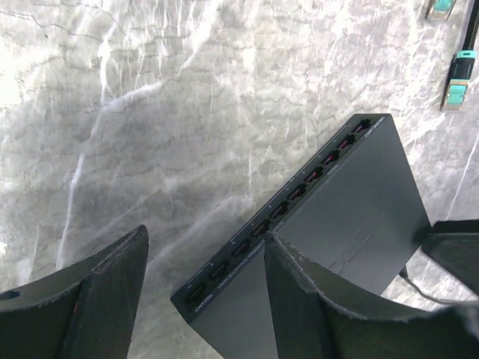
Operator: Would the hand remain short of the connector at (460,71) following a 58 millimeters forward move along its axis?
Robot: Yes.
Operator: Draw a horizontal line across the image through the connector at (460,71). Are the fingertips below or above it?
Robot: Below.
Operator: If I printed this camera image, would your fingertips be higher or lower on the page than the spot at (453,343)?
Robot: Higher.
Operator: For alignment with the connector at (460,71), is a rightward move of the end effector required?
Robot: Yes.
